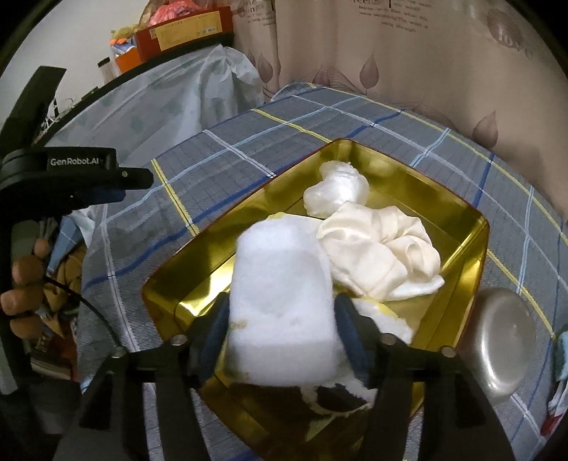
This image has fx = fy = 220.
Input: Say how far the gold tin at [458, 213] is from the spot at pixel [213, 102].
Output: Measured point to point, the gold tin at [458, 213] and the spot at pixel [213, 102] are 79.0 cm apart.
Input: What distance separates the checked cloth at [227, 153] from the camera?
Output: The checked cloth at [227, 153] sits 29.2 cm from the camera.
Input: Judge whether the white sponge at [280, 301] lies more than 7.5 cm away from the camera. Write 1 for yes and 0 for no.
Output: 1
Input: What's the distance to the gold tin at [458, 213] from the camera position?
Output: The depth of the gold tin at [458, 213] is 15.2 cm.
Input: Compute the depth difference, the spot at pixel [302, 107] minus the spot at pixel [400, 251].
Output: Compared with the spot at pixel [400, 251], the spot at pixel [302, 107] is farther from the lens by 24.5 cm.
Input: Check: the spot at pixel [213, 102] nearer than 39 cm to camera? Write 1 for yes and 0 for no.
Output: 0
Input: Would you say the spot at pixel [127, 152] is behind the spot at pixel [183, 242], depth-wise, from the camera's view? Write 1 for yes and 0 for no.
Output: 1
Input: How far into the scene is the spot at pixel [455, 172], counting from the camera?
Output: The camera depth at the spot at pixel [455, 172] is 23.0 cm.
